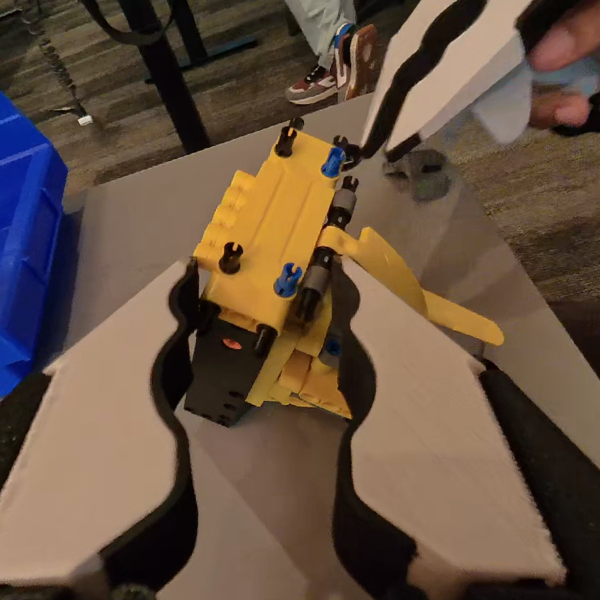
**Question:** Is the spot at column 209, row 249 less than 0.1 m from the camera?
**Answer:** No.

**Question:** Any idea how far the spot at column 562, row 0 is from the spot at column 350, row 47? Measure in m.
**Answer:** Approx. 1.531 m.

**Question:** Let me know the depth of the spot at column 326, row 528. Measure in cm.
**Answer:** Approx. 20.4 cm.

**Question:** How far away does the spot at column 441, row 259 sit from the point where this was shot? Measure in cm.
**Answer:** Approx. 28.6 cm.

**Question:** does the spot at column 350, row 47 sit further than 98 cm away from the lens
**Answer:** Yes.

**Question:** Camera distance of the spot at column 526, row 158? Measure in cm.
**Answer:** Approx. 147.9 cm.

